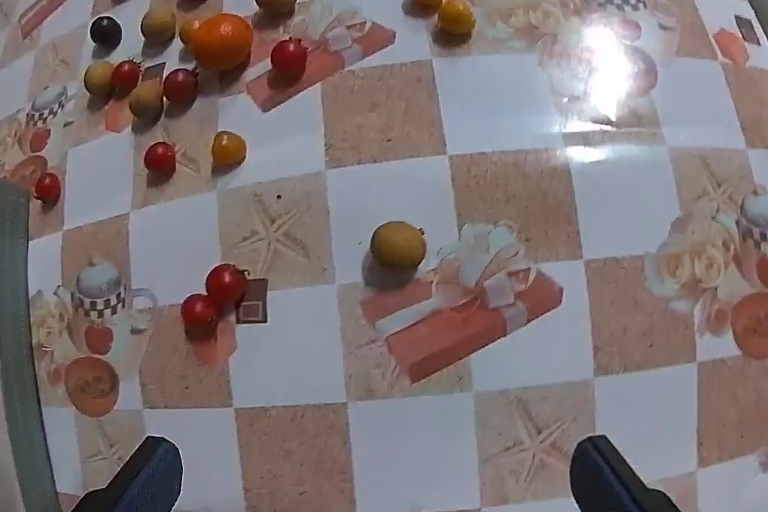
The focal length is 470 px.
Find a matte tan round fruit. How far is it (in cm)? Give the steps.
Location: (395, 245)
Edges: (370, 242), (425, 246)
Span in pixels = √((425 - 370)² + (246 - 242)²) = 55 px
True span ≈ 2.6 cm
Distance = focal length · true span / span in pixels = 470 · 2.6 / 55 = 22.2 cm
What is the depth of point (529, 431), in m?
0.228
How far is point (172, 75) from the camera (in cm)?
24.2
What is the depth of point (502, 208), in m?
0.233
